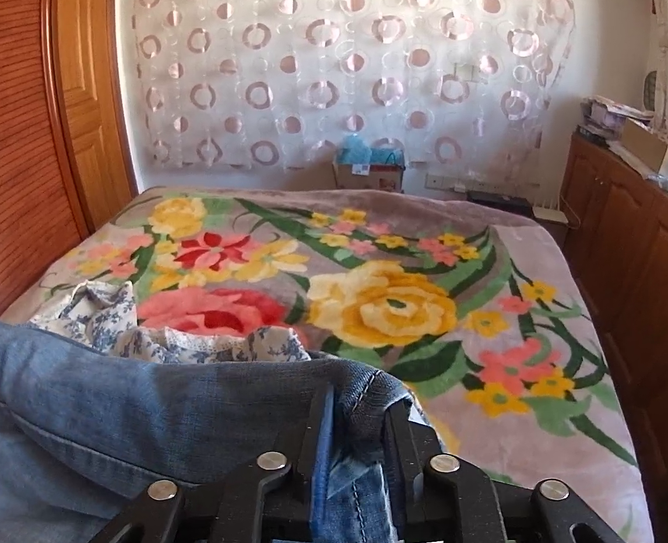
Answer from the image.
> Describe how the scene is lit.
Soft daylight seems to come through the patterned curtain at the back, leaving the cabinets on the right in shade.
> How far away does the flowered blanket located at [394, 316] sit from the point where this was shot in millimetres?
701 millimetres.
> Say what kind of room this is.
It looks like a bedroom, with a large bed filling most of the view.
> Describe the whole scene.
A black gripper holds blue denim clothing over a bed with a floral blanket, and a white fabric with a blue pattern lies just behind the denim. A sheer curtain with circles hangs at the back, with a box topped by something blue in front of it. Reddish-brown slatted wood and a wooden door are on the left, and wooden cabinets with papers and other items on top are on the right.
